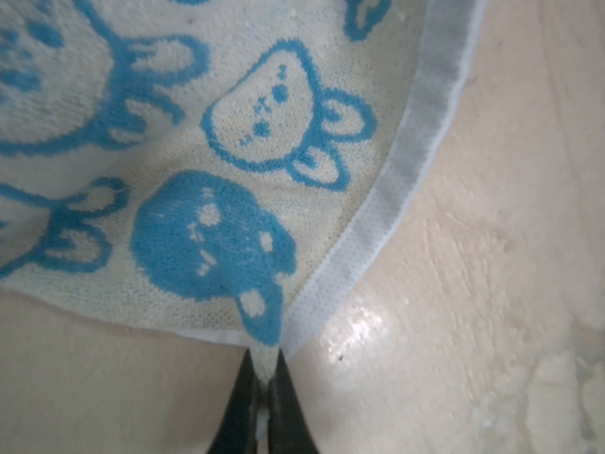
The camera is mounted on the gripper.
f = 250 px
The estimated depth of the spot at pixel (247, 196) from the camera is 9.2 cm.
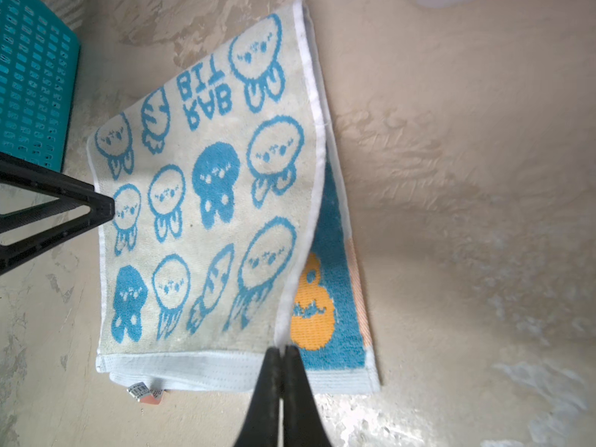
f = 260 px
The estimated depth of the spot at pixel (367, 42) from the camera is 17.3 cm.
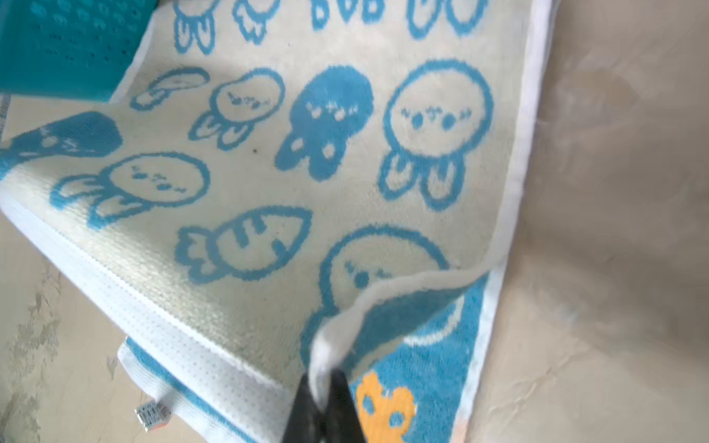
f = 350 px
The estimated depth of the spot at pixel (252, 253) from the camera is 14.3 cm.
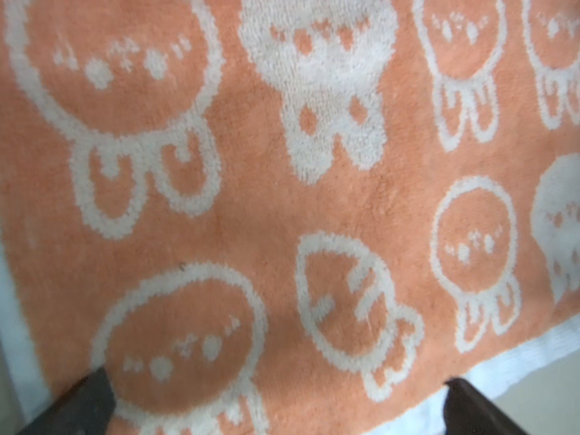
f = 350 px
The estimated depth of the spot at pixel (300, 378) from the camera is 12.4 cm.
